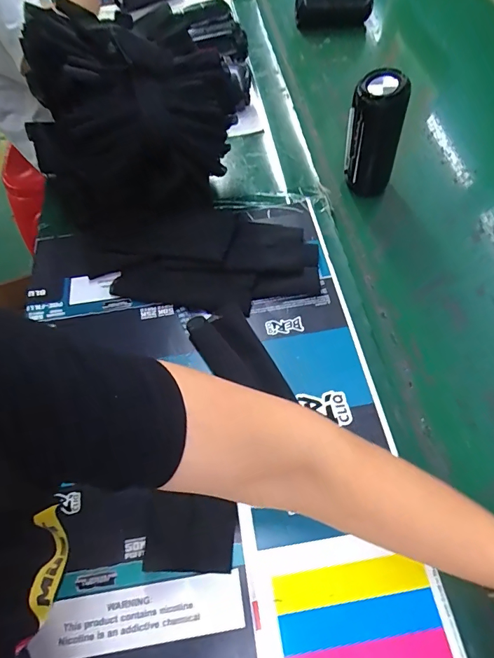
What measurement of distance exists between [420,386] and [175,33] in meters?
0.440

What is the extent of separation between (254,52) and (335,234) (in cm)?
37.2

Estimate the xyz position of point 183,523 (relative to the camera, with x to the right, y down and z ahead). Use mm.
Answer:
(-56, 172, 355)

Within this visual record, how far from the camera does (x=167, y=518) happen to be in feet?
1.167

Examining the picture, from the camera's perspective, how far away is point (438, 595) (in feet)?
1.058

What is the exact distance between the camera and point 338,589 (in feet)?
1.073

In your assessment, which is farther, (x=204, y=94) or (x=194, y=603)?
(x=204, y=94)

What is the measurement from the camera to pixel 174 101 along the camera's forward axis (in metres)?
0.421

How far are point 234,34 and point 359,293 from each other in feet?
1.566

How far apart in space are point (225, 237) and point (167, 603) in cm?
37.9

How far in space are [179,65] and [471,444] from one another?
1.580 ft

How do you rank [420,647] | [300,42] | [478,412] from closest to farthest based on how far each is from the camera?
[420,647]
[478,412]
[300,42]

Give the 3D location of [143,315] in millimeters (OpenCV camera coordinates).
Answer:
(-120, -16, 472)

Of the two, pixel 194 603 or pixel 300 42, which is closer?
pixel 194 603

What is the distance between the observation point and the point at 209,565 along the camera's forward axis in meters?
0.340

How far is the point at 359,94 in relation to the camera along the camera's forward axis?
0.455 m

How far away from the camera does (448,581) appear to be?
36.4cm

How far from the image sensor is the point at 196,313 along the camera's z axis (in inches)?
18.31

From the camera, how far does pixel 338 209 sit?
0.542 meters

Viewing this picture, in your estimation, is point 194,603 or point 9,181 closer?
point 194,603

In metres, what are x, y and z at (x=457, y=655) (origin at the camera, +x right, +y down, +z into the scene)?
(0.160, 0.248, 0.303)

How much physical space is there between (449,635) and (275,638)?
5.30 inches

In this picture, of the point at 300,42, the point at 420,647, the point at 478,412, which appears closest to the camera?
the point at 420,647
